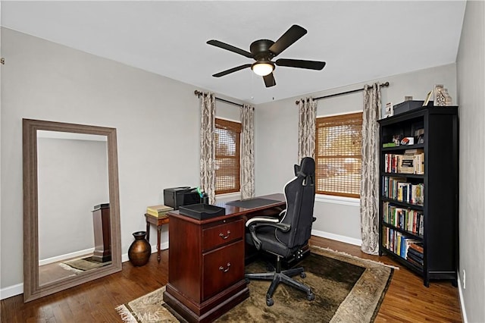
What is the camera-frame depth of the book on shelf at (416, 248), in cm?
286.7
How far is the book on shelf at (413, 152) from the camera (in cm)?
306.1
